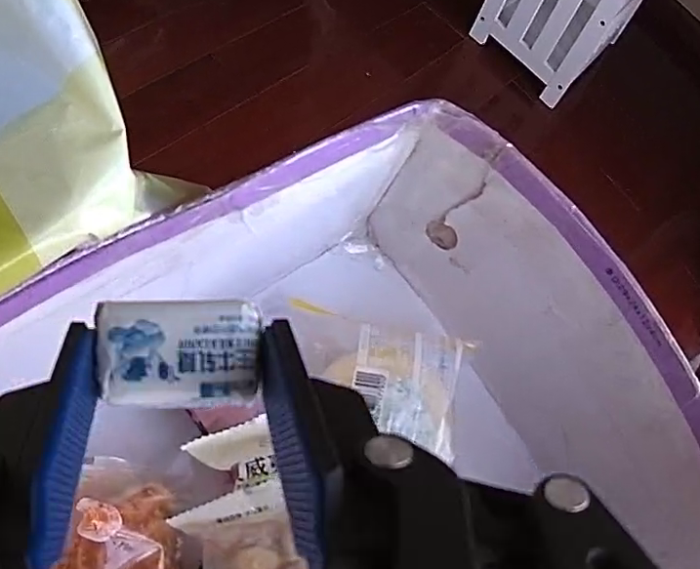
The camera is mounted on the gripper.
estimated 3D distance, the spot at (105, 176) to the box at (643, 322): 20.9 cm
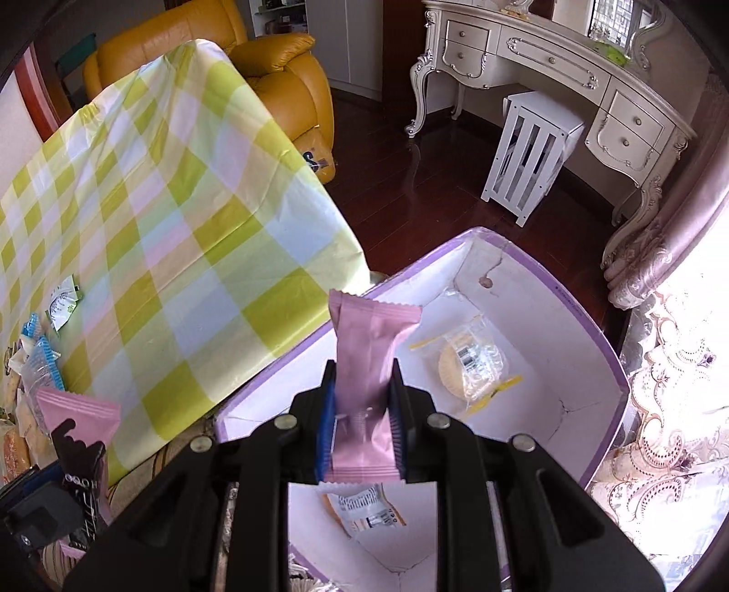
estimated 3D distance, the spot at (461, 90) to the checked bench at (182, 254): 175.8 cm
